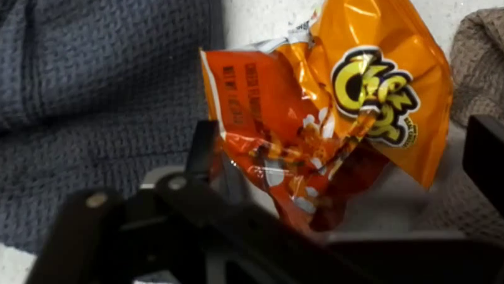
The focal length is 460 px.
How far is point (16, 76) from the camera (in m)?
0.177
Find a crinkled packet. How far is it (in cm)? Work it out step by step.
Position in the image: (329, 96)
Endpoints: (237, 165), (433, 40)
Size in the image = sqrt((433 - 237)**2 + (165 - 40)**2) = 232 px
Real size ~ 10.2 cm
Depth = focal length * real size / size in the image = 460 * 10.2 / 232 = 20.2 cm
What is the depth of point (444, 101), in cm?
19.7
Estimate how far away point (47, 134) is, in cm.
21.1
